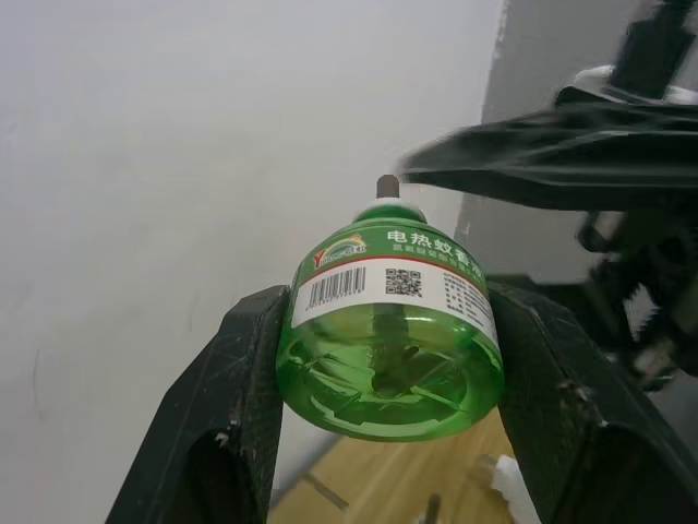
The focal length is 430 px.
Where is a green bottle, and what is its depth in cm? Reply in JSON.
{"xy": [392, 328], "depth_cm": 7.0}
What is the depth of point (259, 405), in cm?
6.8
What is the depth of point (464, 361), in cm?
7.3
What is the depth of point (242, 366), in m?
0.07
